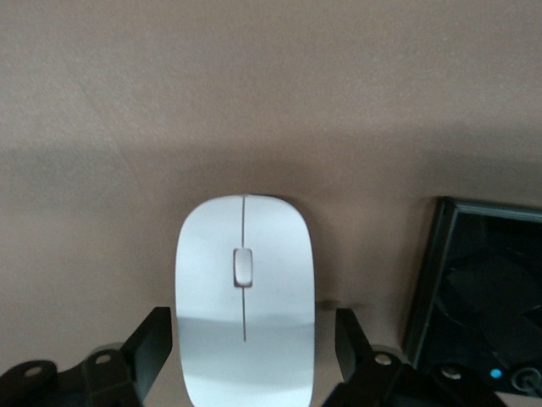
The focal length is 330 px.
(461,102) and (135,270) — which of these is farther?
(135,270)

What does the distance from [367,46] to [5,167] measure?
0.160 meters

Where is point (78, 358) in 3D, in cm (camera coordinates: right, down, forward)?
(-9.6, 7.4, 16.0)

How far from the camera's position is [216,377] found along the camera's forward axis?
13.3 centimetres

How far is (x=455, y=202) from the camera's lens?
12.5cm

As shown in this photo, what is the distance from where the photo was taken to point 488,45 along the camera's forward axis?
123 mm

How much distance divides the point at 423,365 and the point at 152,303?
123 millimetres

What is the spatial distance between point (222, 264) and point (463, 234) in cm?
9.2

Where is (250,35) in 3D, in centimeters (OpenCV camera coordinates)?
(-0.9, -6.6, 12.6)

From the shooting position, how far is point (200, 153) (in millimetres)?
136

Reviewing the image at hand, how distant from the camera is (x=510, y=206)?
4.95 inches

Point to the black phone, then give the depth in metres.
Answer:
[483,297], 0.129 metres

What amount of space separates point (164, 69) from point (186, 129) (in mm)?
25

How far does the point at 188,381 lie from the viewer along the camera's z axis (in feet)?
0.441

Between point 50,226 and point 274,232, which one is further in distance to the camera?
point 50,226

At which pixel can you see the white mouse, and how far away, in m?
[244,289], 0.122 m

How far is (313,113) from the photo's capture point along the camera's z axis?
0.131 m

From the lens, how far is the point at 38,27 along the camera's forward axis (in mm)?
128
